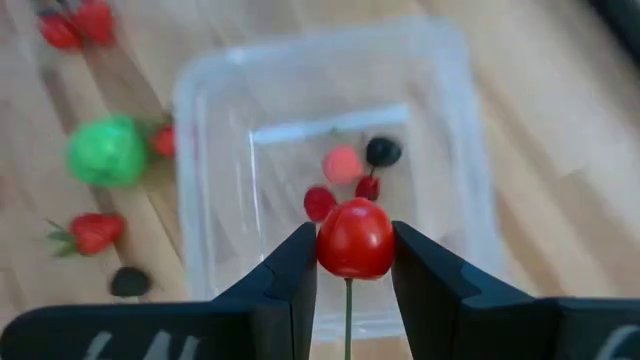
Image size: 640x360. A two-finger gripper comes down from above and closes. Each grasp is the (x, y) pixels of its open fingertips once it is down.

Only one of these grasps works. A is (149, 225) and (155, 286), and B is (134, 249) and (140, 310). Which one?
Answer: B

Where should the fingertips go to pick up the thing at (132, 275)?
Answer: [[128, 252], [141, 309]]

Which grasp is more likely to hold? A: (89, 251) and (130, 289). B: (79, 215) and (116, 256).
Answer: B

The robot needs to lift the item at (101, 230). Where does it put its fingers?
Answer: [[101, 200], [102, 267]]

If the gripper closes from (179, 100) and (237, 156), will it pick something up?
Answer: No

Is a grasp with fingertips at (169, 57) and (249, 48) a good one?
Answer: No

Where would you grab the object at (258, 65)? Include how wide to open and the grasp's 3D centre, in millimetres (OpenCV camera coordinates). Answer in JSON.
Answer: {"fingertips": [[166, 161], [253, 100]], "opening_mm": 71, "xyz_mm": [-77, -34, 217]}

